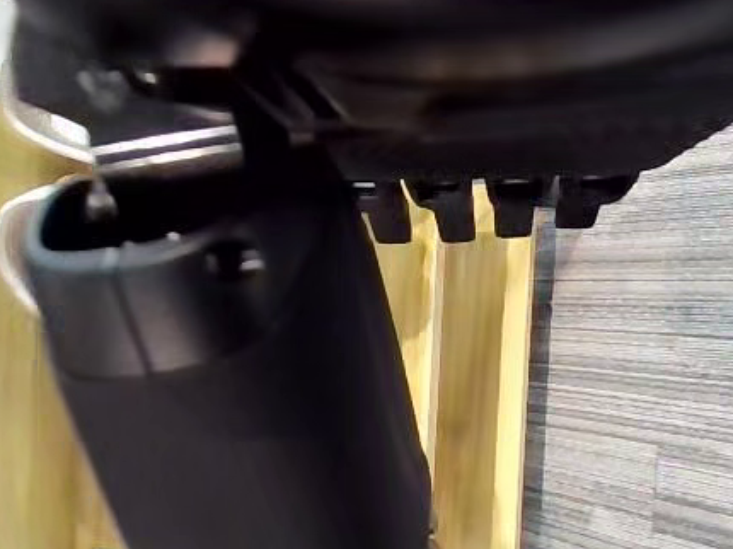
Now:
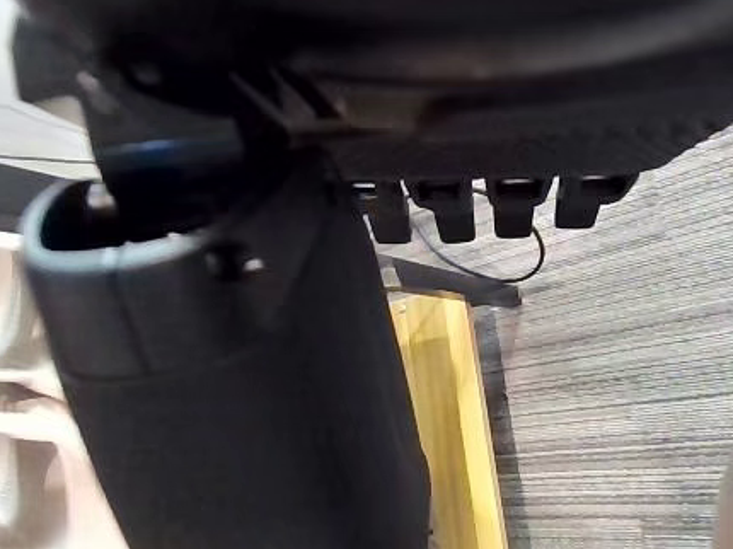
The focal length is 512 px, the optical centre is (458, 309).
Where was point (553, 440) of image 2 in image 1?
[588, 357]
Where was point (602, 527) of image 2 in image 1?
[618, 446]
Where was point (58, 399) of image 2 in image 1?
hidden
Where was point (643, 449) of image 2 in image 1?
[678, 380]
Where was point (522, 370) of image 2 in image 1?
[572, 284]
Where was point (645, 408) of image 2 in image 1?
[690, 341]
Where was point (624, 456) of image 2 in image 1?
[657, 384]
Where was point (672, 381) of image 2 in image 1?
[727, 318]
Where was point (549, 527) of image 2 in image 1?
[566, 438]
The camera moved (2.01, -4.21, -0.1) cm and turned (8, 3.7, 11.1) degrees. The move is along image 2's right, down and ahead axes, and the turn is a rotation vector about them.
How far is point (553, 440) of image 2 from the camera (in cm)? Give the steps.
Match in image 1: (588, 357)
Lens distortion: small
Corrected for the turn = (588, 357) rotated by (-8, -3.7, -11.1) degrees = (569, 406)
Parallax in y = 406 - 440 = -34 px
Pixels from centre = 406 - 309 = 97 px
Depth = (focal length * move down - pixels from centre * move ahead) / parallax = (512 * (-4.21) - 97 * (-0.1)) / (-34) = (-2155.52 - (-9.7)) / (-34) = -2145.82 / (-34) = 63.1 cm
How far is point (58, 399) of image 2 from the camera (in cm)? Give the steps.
Match in image 1: hidden, so can't triangulate
Depth by eye ≈ 26.0 cm
